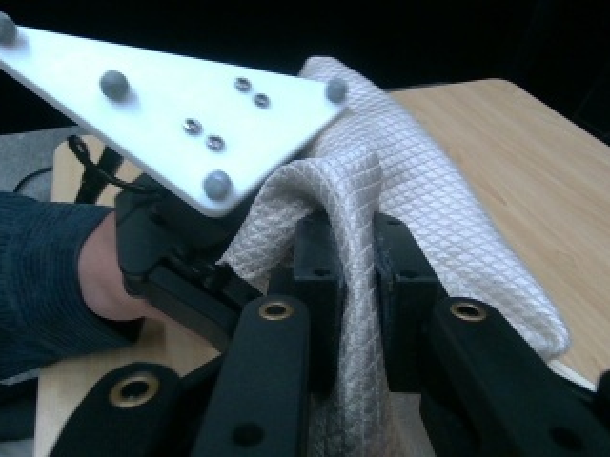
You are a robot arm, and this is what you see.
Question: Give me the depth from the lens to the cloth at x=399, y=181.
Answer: 136 millimeters

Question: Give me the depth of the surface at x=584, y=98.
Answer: 1282 millimeters

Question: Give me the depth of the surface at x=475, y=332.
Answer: 64 millimeters

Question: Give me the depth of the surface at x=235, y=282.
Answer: 150 millimeters

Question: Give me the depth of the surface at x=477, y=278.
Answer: 114 millimeters

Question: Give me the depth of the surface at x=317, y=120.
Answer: 129 millimeters

